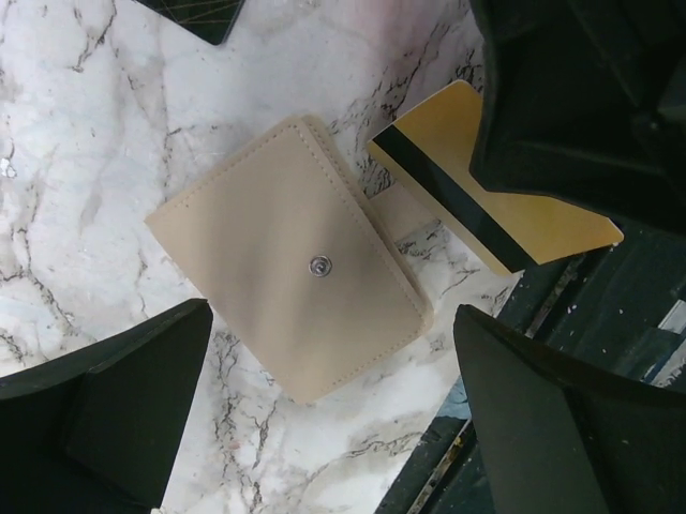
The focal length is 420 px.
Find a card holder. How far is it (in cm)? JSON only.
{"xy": [277, 236], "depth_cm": 16.1}
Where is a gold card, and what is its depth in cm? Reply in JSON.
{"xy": [512, 230], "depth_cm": 16.3}
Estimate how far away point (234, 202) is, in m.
0.156
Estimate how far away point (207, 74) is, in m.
0.153
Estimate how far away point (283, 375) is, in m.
0.187
